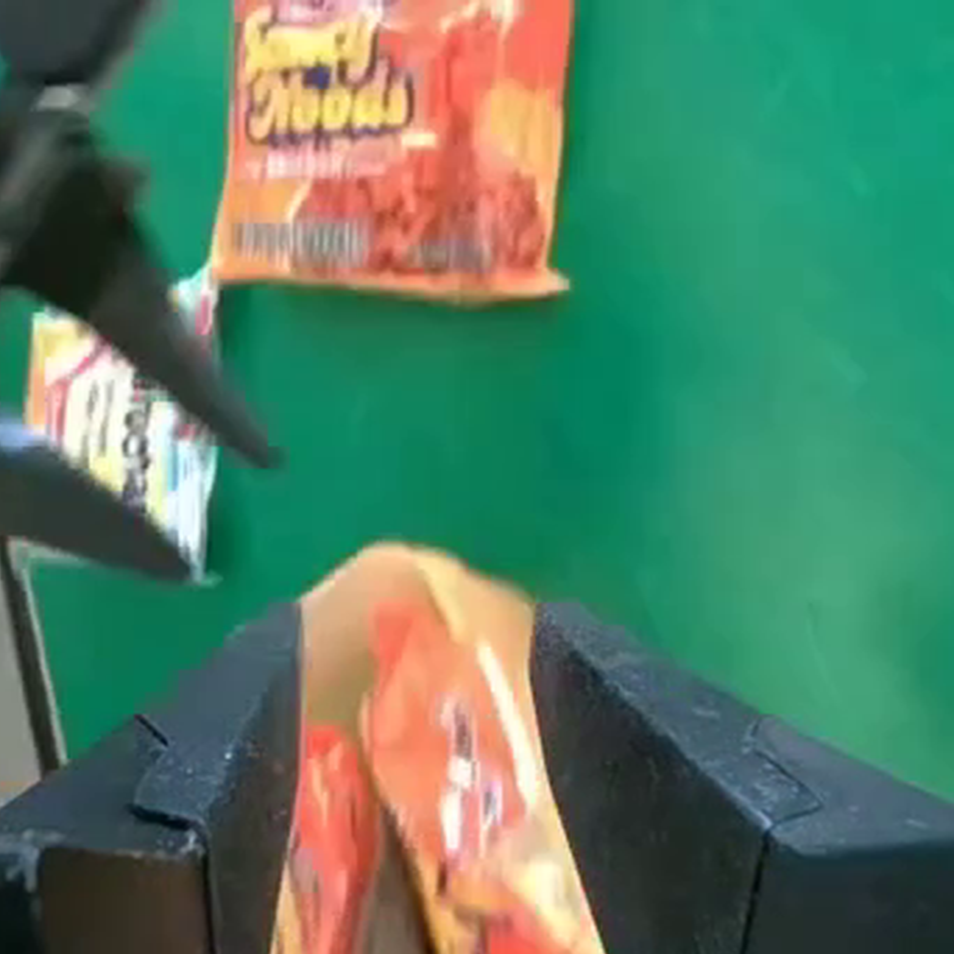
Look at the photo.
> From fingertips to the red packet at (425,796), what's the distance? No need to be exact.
12 cm
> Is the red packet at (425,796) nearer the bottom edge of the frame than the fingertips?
yes
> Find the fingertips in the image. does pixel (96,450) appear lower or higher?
higher
